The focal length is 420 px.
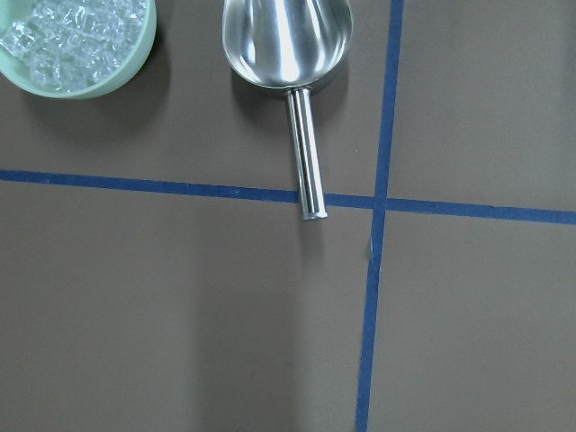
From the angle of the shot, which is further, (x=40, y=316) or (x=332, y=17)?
(x=40, y=316)

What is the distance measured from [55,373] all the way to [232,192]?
223mm

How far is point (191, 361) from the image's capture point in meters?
0.35

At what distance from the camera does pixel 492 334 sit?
1.076 ft

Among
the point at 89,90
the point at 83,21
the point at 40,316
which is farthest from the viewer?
the point at 40,316

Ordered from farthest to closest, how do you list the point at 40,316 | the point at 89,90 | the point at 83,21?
the point at 40,316
the point at 83,21
the point at 89,90

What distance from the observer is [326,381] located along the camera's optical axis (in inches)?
13.41

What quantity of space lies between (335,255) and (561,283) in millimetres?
176

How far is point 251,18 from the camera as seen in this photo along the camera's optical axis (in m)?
0.32

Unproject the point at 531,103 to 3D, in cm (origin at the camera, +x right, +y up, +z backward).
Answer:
(19.0, 8.8, -32.6)

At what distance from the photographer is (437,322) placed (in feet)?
1.09

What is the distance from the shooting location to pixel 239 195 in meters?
0.35

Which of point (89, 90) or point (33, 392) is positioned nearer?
point (89, 90)

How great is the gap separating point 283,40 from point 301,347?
0.24 meters

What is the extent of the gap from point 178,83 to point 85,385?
0.896 feet

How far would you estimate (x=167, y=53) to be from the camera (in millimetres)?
354

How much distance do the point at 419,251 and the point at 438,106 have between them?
11.7cm

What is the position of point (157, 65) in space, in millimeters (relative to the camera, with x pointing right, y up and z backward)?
(-112, 127, -354)

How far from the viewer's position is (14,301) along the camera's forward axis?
1.204 ft

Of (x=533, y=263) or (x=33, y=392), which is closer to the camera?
(x=533, y=263)

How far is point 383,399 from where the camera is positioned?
33.6 cm

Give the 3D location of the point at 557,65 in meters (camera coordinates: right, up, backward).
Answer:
(0.210, 0.117, -0.324)

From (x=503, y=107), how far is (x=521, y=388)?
8.72 inches
